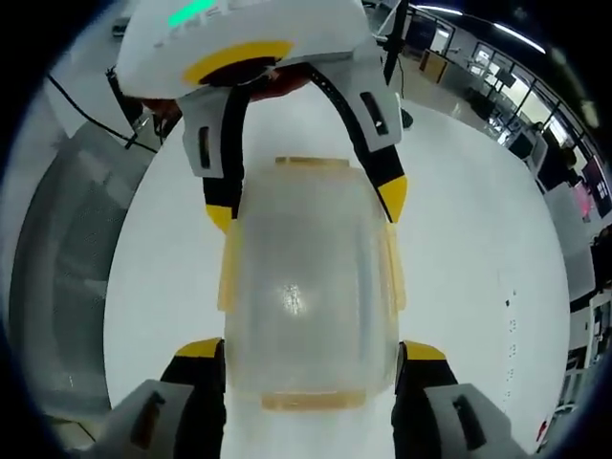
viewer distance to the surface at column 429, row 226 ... 22.7 centimetres
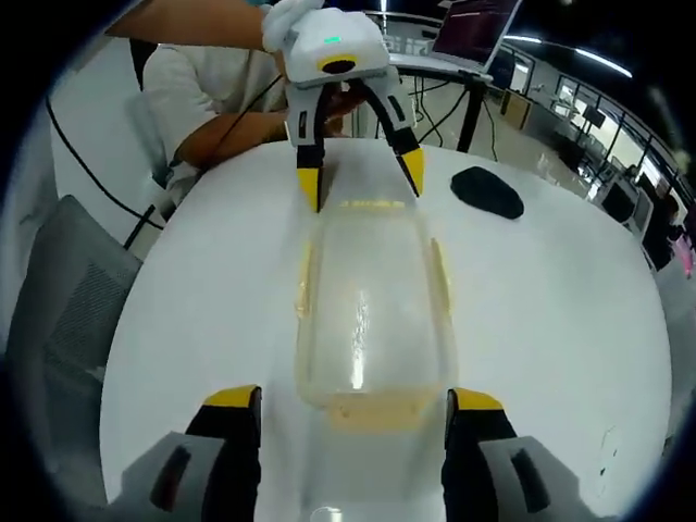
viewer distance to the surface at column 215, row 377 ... 14.5 centimetres
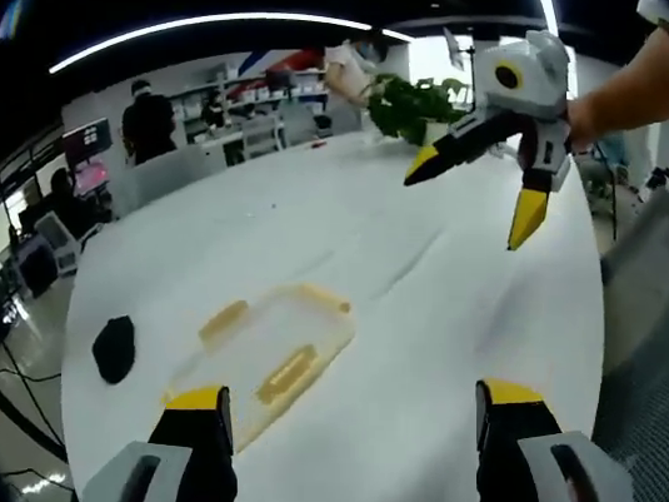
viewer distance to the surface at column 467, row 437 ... 13.8 centimetres
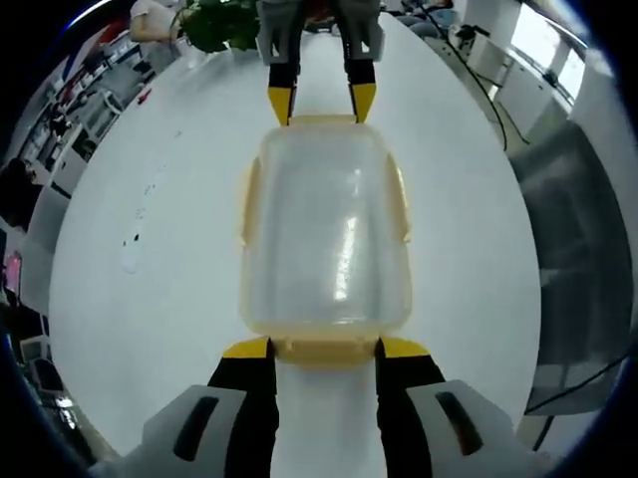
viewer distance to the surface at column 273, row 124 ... 27.5 centimetres
